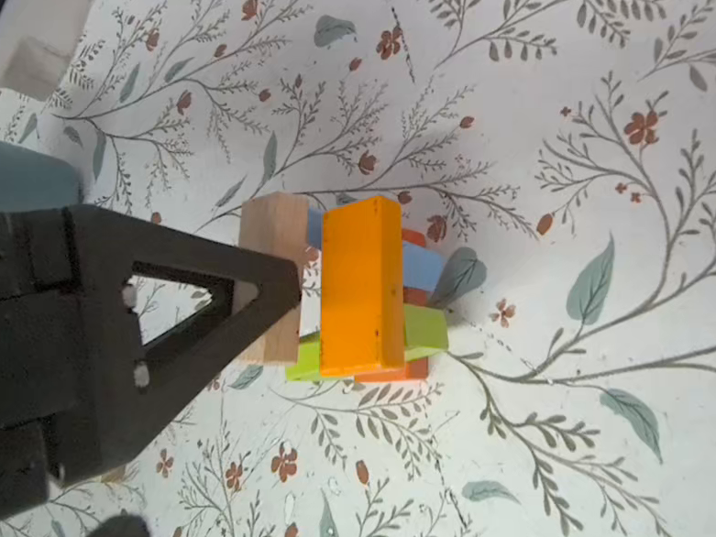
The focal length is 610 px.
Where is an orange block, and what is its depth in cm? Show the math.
Location: (365, 227)
Edge pixels: (360, 202), (362, 373)
Size in the image = √((362 - 360)² + (373 - 202)²) = 171 px
Actual size ≈ 5.7 cm
Depth = focal length · actual size / size in the image = 610 · 5.7 / 171 = 20.3 cm
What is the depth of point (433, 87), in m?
0.297
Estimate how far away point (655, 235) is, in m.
0.224
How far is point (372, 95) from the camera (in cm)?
31.7
